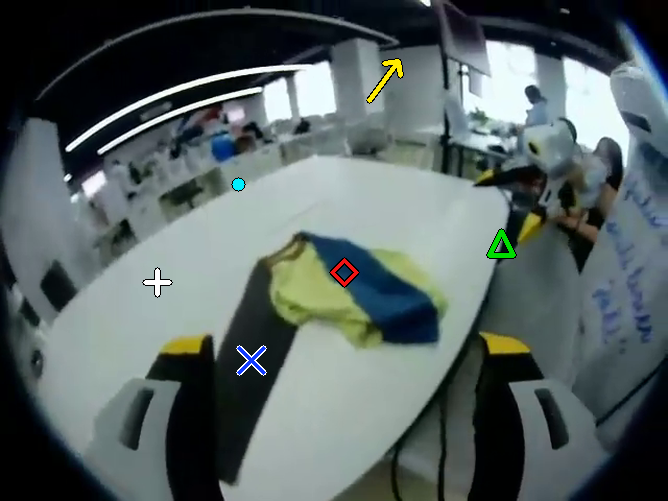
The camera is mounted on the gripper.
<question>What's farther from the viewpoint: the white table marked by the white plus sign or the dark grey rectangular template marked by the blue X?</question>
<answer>white table</answer>
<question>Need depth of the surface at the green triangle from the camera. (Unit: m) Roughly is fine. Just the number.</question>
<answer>0.47</answer>
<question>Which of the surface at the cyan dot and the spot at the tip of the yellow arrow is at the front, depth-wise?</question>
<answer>surface at the cyan dot</answer>
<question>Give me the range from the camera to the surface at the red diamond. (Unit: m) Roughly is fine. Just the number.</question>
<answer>0.44</answer>
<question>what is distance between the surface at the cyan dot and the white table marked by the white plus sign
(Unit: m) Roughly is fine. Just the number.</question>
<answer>2.02</answer>
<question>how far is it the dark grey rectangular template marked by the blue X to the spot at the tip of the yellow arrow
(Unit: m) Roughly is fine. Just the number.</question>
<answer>5.52</answer>
